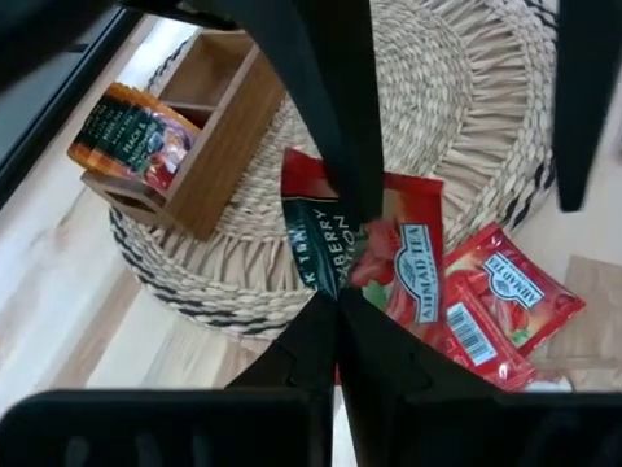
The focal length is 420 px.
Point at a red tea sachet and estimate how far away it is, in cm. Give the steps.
Pixel: (531, 304)
Endpoints: (467, 241), (555, 330)
Size in pixels = √((555 - 467)² + (330 - 241)²) = 125 px
Actual size ≈ 6.2 cm
Depth = focal length × actual size / size in pixels = 420 × 6.2 / 125 = 20.8 cm
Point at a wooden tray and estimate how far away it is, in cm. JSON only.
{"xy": [228, 96], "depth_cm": 30.1}
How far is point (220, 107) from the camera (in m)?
0.297
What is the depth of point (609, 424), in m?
0.035
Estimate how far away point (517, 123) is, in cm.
26.6
